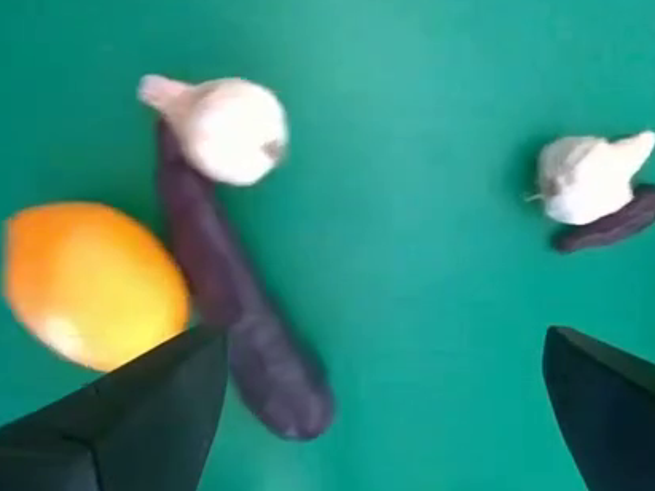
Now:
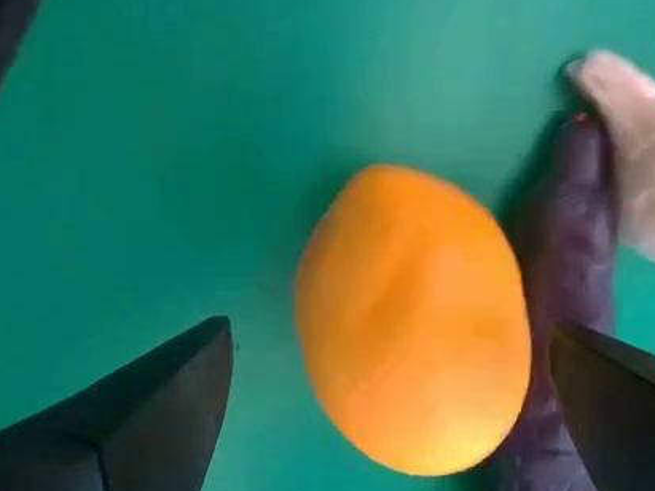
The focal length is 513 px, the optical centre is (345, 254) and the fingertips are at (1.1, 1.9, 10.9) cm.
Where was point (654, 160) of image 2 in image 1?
[185, 135]
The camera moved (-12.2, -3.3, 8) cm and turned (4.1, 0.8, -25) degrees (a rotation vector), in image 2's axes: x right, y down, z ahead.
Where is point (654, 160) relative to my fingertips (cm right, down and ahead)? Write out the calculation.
Match in image 1: (185, 135)
Lens distortion: small
Without the rotation = (185, 135) rotated by (-4.1, -0.8, 25) degrees = (237, 115)
Parallax in x = 237 - 654 = -417 px
Pixels from centre = 237 - 345 = -108 px
Depth = (focal length * move right - pixels from centre * move ahead) / parallax = (513 * (-12.2) - (-108) * 8) / (-417) = (-6258.6 - (-864)) / (-417) = -5394.6 / (-417) = 12.9 cm
Right of the camera = (x - centre x) * depth / focal length = (654 - 345) * 12.9 / 513 = 7.8 cm
Down from the camera = (y - centre y) * depth / focal length = (160 - 254) * 12.9 / 513 = -2.4 cm
Offset = (right, down, depth) - fingertips = (7.8, -2.4, 12.9) - (1.1, 1.9, 10.9) = (6.7, -4.3, 2.0) cm
Between the fingers? no
